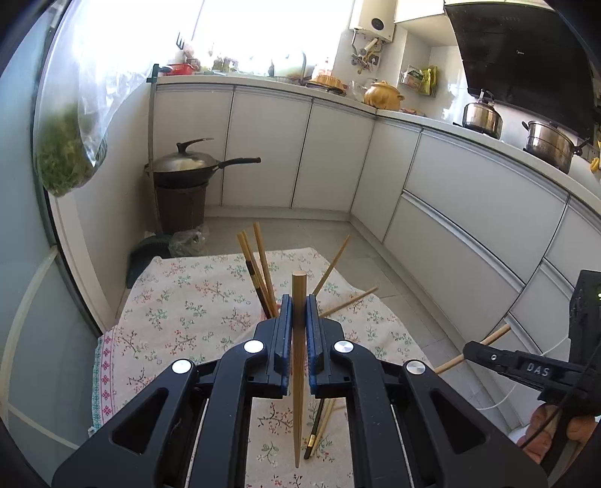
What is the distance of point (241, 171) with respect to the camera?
113.1 cm

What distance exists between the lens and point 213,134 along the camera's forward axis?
0.973 metres

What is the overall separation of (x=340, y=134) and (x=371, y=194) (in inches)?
15.20

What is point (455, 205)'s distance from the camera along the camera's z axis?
739 millimetres

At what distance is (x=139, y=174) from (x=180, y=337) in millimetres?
832

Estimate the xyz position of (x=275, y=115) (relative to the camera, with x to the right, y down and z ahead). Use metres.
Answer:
(-0.123, -0.645, 1.012)

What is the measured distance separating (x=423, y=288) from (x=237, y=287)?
31.99 inches

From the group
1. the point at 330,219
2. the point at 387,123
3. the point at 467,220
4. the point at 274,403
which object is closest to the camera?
the point at 274,403

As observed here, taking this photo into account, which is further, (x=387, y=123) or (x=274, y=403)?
(x=387, y=123)

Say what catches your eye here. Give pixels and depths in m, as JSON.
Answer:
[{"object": "wooden chopstick", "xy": [298, 375], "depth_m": 0.121}, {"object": "dark stand", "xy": [181, 210], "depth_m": 0.870}, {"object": "floral tablecloth", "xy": [180, 307], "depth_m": 0.397}]

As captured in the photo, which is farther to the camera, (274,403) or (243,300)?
(243,300)

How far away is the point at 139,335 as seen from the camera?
0.319 meters

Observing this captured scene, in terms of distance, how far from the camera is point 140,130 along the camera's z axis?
724 millimetres

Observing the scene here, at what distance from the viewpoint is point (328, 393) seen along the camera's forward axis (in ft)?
0.206

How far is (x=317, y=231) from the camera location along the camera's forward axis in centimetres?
135.6

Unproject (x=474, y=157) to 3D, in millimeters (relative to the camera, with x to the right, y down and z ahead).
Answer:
(636, -324, 624)

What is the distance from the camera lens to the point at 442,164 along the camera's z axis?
77.7 centimetres

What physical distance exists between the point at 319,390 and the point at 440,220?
95.2 cm
